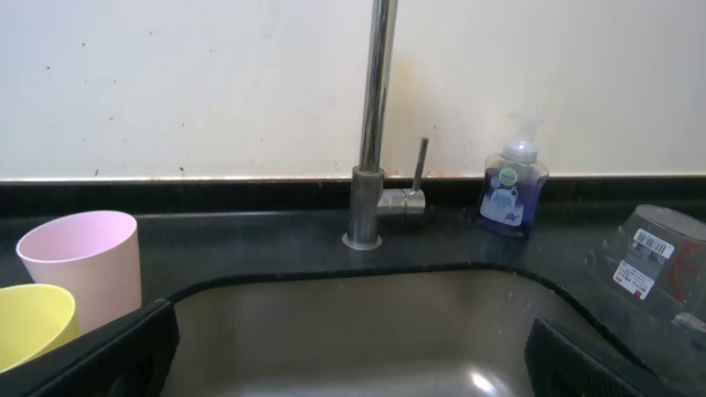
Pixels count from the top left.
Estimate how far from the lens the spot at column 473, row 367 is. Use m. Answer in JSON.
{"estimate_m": 0.433}
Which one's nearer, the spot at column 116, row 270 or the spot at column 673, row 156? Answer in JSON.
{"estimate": "spot at column 116, row 270"}
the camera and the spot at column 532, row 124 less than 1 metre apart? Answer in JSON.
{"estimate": true}
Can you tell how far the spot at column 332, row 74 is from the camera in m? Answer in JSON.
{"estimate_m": 0.459}
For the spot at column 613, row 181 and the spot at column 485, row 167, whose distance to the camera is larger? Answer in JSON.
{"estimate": "spot at column 613, row 181"}
